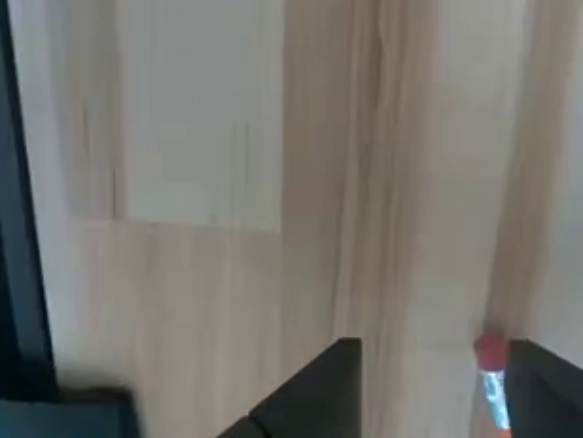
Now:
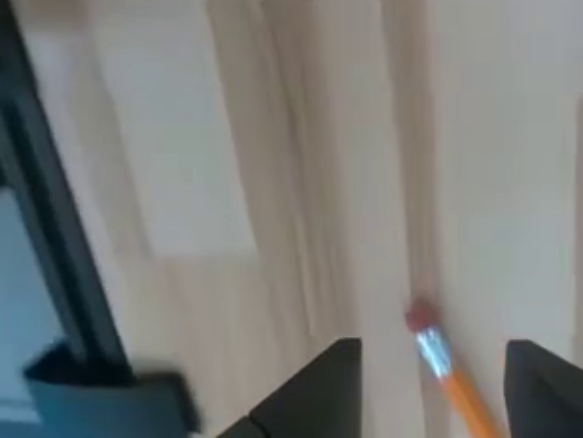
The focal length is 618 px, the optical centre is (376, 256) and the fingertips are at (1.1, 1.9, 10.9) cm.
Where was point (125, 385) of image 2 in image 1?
[45, 401]
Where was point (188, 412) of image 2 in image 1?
out of view
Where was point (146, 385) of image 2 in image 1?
[77, 404]
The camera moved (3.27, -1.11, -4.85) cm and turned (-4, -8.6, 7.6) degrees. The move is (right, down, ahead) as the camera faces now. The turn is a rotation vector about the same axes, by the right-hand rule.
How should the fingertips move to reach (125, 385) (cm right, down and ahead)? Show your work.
In image 1: (45, 401)
Lens distortion: small
With the camera's turn undone = (45, 401) rotated by (4, 8.6, -7.6) degrees = (177, 382)
Shift in x = 177 − 125 = 52 px
Pixels from centre = 177 − 376 = -199 px
Depth = (focal length × move right − pixels from centre × move ahead) ÷ shift = (618 × 3.27 − (-199) × (-4.85)) ÷ 52 = (2020.86 − 965.15) ÷ 52 = 1055.71 ÷ 52 = 20.3 cm
Right of the camera = (x − centre x) × depth ÷ focal length = (125 − 376) × 20.3 ÷ 618 = -8.2 cm
Down from the camera = (y − centre y) × depth ÷ focal length = (385 − 256) × 20.3 ÷ 618 = 4.2 cm
From the fingertips = (right, down, depth) − fingertips = (-8.2, 4.2, 20.3) − (1.1, 1.9, 10.9) = (-9.3, 2.3, 9.4) cm
Would closing now pinch that exact spot? no
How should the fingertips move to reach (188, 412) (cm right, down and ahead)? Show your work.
In image 1: out of view, so can't triangulate
Depth by eye ≈ 20.5 cm
Right of the camera = (x − centre x) × depth ÷ focal length = (188 − 376) × 20.5 ÷ 618 = -6.2 cm
Down from the camera = (y − centre y) × depth ÷ focal length = (412 − 256) × 20.5 ÷ 618 = 5.2 cm
From the fingertips = (right, down, depth) − fingertips = (-6.2, 5.2, 20.5) − (1.1, 1.9, 10.9) = (-7.3, 3.3, 9.6) cm
Would closing now pinch that exact spot? no
